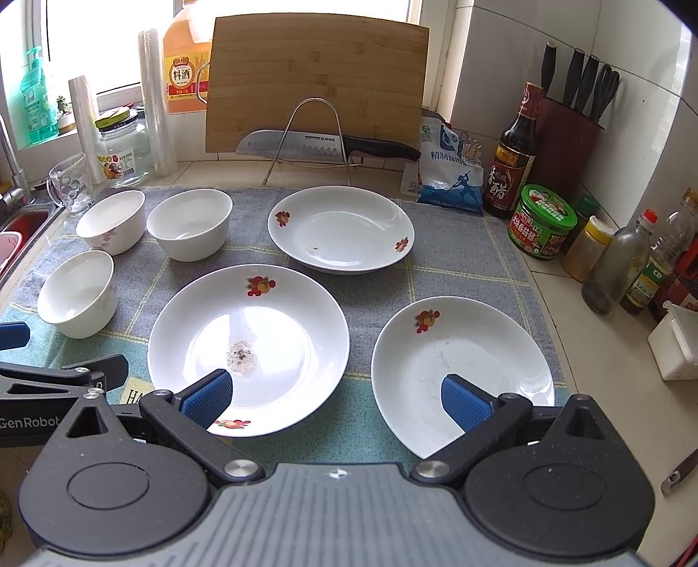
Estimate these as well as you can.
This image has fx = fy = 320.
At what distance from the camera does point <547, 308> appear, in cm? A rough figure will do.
about 37 centimeters
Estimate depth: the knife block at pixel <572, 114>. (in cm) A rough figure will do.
about 35 centimeters
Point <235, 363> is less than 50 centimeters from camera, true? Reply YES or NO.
YES
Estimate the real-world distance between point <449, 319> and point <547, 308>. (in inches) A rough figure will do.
about 7 inches
